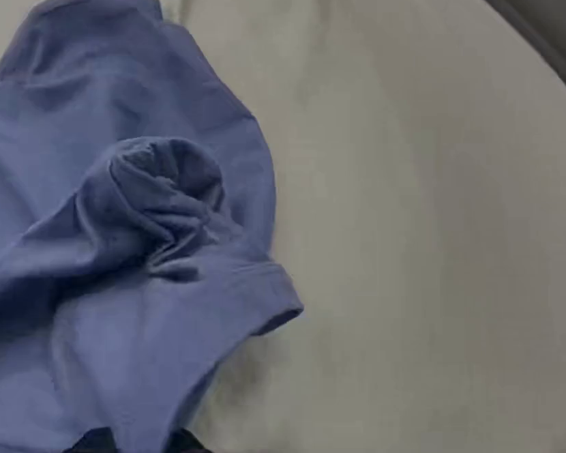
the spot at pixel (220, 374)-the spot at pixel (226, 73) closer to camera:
spot at pixel (220, 374)
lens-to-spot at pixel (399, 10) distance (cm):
36
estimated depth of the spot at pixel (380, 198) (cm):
23
